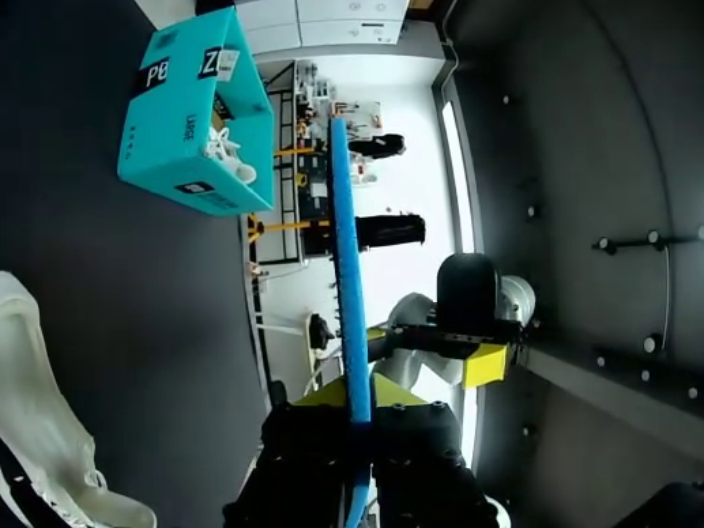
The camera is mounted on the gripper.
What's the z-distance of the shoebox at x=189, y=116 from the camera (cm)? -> 29.0 cm
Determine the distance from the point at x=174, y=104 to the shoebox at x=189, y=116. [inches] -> 1.6 in
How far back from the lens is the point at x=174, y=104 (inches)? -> 11.3 in
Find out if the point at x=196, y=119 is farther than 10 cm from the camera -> Yes
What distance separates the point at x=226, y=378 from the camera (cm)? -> 63.3 cm
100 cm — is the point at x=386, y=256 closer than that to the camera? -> No
